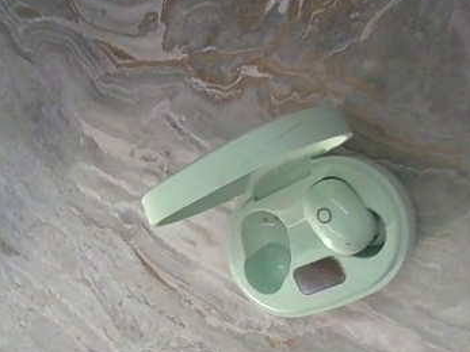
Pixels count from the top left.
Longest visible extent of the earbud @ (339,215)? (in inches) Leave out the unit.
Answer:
0.9
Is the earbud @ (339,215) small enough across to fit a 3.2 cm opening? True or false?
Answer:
true
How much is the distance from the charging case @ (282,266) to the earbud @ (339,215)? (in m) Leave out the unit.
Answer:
0.024
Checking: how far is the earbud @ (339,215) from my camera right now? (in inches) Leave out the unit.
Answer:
5.6
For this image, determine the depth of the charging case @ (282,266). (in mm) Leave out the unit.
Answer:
155
